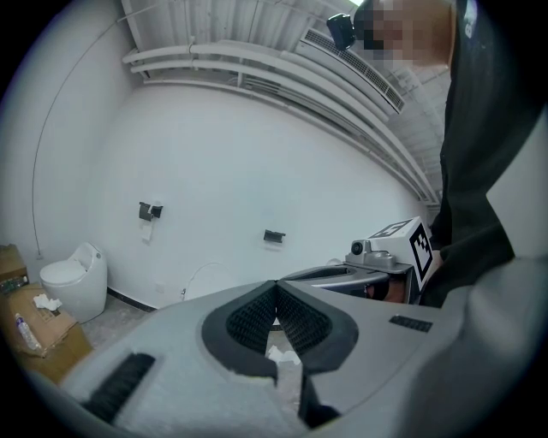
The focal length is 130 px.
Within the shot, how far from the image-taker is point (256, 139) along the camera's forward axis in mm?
1192

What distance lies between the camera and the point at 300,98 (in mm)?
1184

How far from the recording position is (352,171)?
1.552m

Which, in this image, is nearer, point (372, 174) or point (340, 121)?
point (340, 121)

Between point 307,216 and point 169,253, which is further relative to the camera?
point 307,216

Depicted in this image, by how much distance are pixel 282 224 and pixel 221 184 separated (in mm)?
681

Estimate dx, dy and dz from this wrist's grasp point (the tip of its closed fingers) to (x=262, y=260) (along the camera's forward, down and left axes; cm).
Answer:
(106.1, 34.6, 11.9)

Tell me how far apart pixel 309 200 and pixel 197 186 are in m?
1.095

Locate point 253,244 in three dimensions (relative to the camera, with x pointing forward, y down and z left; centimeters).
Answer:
(115.3, 24.1, 19.3)

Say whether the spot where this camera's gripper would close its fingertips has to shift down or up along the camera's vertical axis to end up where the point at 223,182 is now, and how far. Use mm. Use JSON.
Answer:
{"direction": "up", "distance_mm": 369}

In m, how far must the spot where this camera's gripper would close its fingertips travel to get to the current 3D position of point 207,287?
0.872

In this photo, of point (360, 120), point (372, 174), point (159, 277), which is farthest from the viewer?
point (372, 174)

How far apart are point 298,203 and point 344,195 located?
26.39 inches

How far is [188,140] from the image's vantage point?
3.283 feet

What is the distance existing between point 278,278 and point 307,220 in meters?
0.660

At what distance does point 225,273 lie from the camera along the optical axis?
79.8 cm

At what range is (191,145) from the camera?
100.9 cm

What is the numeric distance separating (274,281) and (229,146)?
132.3 centimetres

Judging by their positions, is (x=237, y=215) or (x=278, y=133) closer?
(x=237, y=215)

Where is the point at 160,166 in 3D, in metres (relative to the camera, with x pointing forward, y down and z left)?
(0.923, -0.477, 1.051)

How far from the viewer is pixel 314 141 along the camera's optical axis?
139.4 cm

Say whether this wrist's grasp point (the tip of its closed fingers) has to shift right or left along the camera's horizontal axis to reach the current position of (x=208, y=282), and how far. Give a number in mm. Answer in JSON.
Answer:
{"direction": "left", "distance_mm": 442}

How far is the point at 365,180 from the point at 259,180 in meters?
1.534

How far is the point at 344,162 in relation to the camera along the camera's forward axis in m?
1.517

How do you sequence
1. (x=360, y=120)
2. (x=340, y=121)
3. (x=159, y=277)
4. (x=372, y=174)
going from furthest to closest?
1. (x=372, y=174)
2. (x=340, y=121)
3. (x=360, y=120)
4. (x=159, y=277)

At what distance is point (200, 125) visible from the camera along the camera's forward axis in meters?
1.032

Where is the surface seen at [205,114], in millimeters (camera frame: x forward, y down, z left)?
(1042, -1086, 723)
